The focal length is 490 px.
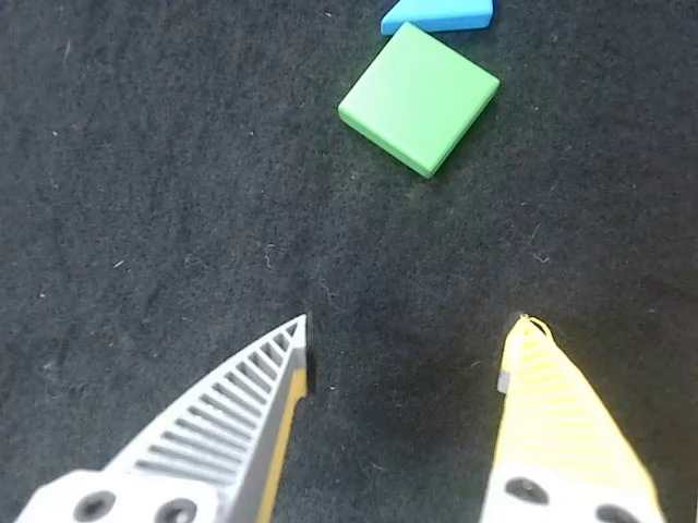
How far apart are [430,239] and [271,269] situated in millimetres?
50

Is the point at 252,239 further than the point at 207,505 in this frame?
Yes

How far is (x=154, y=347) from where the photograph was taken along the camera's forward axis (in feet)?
0.512

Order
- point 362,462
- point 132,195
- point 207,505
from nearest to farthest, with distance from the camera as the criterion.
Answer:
point 207,505, point 362,462, point 132,195

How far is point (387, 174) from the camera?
15.6 cm

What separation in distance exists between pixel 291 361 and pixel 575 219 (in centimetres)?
9.5

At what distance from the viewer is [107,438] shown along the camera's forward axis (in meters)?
0.154

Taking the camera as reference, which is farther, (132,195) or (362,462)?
(132,195)

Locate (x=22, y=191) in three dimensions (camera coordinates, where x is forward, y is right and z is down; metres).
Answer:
(0.169, -0.107, -0.022)

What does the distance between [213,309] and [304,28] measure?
0.098 metres

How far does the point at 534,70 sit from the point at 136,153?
132 mm

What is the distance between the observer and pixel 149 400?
15.4 cm

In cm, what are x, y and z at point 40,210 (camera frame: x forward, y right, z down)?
(16.7, -10.0, -1.5)

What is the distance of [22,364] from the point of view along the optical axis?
0.160 metres

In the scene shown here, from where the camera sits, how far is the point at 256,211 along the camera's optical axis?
0.520ft

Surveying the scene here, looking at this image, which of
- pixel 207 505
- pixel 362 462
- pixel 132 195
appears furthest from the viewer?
pixel 132 195

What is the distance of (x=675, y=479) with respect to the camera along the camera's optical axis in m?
0.134

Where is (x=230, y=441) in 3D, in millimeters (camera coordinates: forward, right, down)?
(87, -19, 33)

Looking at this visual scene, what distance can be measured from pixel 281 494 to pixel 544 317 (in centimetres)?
9.2

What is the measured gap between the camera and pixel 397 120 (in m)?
0.151

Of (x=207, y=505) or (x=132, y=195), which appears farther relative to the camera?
(x=132, y=195)

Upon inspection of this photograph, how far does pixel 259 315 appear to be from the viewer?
15.4 centimetres

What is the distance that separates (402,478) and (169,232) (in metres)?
0.104
